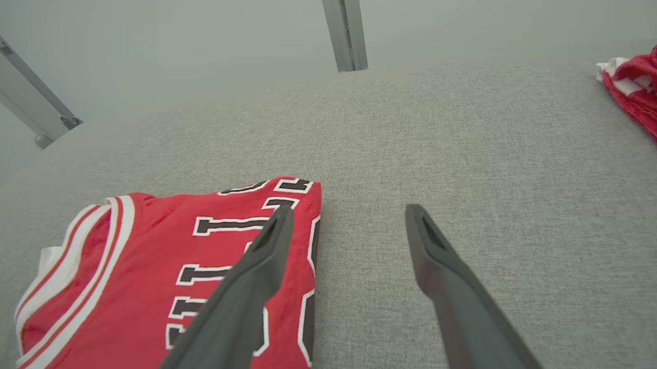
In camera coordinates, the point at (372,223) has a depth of 20cm.
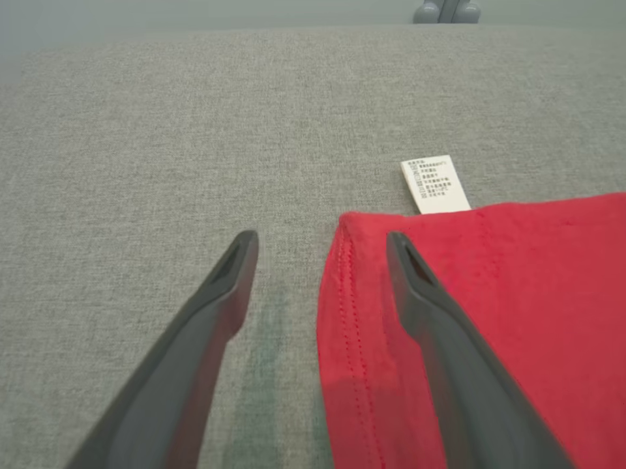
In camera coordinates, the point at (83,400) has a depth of 12cm.
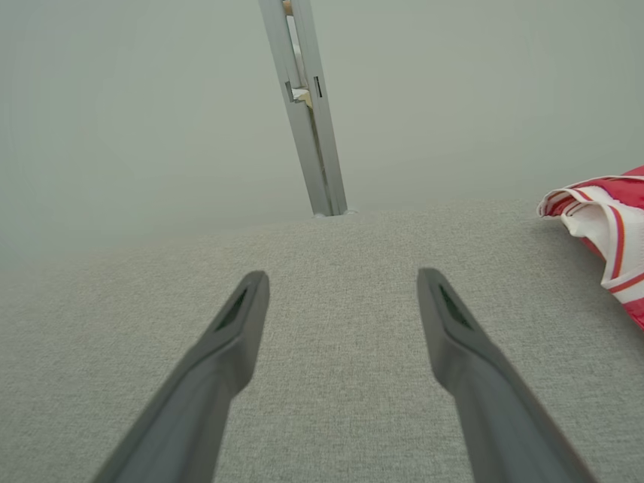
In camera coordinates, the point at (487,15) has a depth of 57cm.
